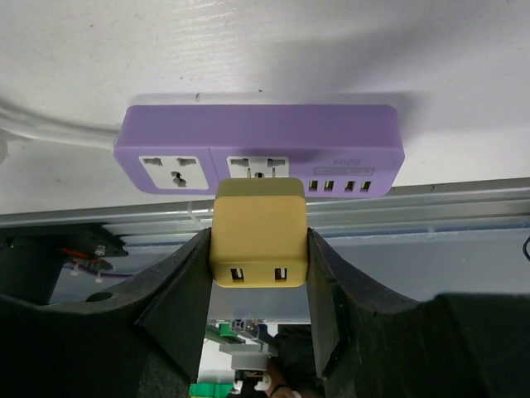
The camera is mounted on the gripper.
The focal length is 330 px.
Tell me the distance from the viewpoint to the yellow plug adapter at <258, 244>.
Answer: It's about 0.133 m away.
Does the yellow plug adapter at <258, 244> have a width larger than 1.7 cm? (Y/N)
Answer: Y
